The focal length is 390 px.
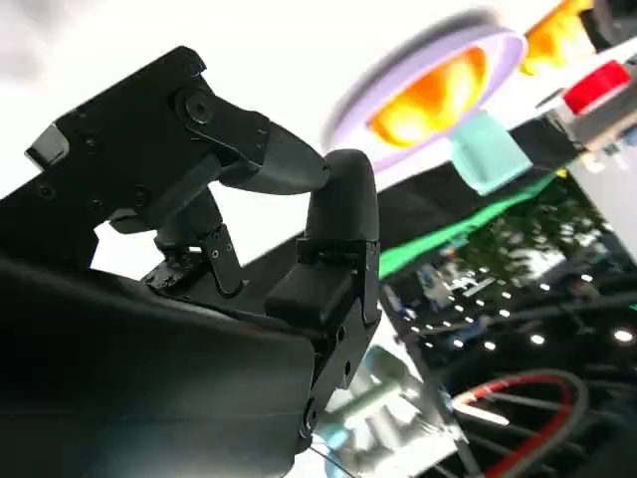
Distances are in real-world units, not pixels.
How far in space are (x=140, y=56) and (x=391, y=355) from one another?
4.817ft

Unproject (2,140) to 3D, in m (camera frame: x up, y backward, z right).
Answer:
(0.046, -0.174, -0.142)

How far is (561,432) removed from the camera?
3.485m

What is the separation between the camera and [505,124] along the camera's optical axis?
69.3 centimetres

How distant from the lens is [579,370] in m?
3.883

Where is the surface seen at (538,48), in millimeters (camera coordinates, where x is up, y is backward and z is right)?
(181, -358, 204)

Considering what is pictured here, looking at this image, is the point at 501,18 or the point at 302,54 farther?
the point at 501,18

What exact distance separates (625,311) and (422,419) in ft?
10.234

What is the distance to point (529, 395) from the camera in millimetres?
4113

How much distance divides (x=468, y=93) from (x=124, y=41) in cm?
24.2

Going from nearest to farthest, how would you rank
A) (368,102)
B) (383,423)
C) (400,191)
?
(368,102) → (400,191) → (383,423)

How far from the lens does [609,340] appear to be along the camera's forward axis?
3726mm

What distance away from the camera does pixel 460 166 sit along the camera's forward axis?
52.3cm

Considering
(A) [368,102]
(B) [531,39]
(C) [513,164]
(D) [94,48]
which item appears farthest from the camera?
(C) [513,164]

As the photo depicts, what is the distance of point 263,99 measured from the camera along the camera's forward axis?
24.1 cm

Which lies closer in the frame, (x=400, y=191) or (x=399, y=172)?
(x=399, y=172)

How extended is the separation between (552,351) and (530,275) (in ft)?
2.686

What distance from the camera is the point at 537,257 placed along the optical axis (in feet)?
13.418

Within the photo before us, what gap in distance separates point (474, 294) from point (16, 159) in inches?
188.62

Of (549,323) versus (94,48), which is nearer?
(94,48)

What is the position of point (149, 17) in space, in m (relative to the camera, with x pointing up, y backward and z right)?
(0.090, -0.154, -0.067)

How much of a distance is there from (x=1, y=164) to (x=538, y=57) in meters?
0.422

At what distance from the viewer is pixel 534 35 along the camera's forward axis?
35.7 centimetres
